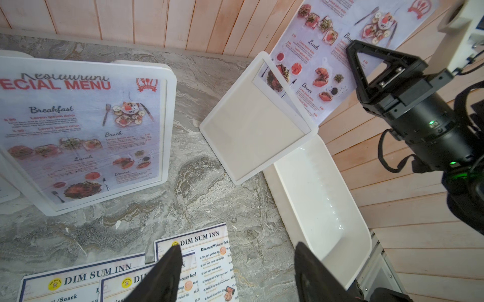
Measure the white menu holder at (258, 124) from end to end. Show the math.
Actual span ≈ 16.0 cm
Edge pixels: (230, 87), (278, 159)
Span in pixels = √((278 - 230)² + (159 - 87)²) = 87 px
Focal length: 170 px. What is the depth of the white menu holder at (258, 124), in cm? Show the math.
Depth = focal length × actual span / span in pixels = 170 × 16.0 / 87 = 31.3 cm
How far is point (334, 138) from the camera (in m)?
0.65
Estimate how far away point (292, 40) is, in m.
0.27
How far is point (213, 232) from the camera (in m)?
0.34
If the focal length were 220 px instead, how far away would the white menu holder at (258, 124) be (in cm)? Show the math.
Depth = focal length × actual span / span in pixels = 220 × 16.0 / 87 = 40.5 cm
